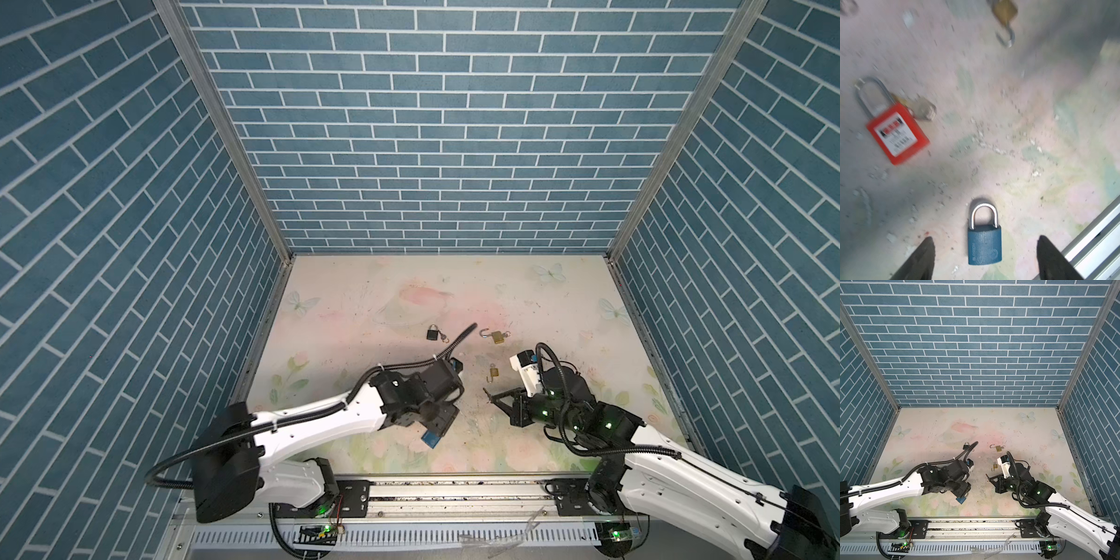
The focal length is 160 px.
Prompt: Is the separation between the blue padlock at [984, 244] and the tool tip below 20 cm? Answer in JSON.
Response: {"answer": true}

